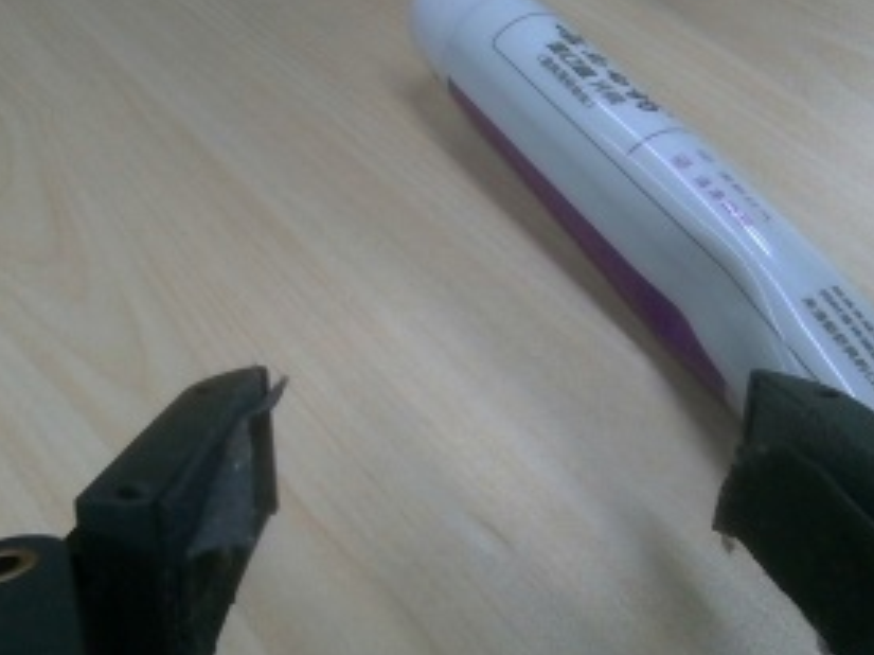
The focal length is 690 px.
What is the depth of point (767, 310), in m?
0.119
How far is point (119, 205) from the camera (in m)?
0.173
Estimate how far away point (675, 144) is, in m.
0.133
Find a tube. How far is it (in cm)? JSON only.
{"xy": [742, 300], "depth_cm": 12.2}
